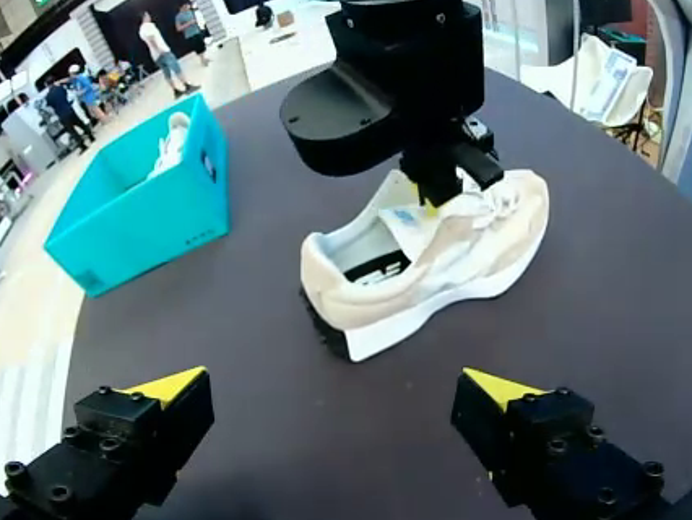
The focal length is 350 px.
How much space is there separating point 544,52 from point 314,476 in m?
2.283

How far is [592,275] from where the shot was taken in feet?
0.991

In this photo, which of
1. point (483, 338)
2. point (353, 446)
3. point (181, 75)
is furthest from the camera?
point (181, 75)

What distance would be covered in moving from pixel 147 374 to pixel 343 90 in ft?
1.297

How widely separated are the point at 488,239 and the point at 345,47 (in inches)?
8.20

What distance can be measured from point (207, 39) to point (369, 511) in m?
7.907

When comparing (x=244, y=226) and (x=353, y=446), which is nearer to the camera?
(x=353, y=446)

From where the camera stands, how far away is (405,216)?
0.970 feet

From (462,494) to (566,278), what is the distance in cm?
23.7

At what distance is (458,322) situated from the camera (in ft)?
1.046

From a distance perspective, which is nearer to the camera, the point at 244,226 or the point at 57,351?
the point at 244,226

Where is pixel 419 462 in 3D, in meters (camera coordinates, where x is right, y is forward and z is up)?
(0.062, 0.244, -0.167)

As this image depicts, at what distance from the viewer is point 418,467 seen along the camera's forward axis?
242 mm

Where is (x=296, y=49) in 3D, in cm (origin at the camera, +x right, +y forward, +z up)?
(-69.5, 422.8, 300.5)

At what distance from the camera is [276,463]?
269mm

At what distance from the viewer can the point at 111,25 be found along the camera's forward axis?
457.2 cm

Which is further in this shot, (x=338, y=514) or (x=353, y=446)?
(x=353, y=446)

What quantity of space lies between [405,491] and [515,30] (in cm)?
178.3

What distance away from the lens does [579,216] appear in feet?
1.160

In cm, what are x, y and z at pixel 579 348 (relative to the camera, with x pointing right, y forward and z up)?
(21.9, 26.2, -8.6)

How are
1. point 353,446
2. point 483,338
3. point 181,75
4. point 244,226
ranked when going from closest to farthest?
point 353,446
point 483,338
point 244,226
point 181,75

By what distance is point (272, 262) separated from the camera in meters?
0.438

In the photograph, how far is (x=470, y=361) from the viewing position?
29.1 centimetres
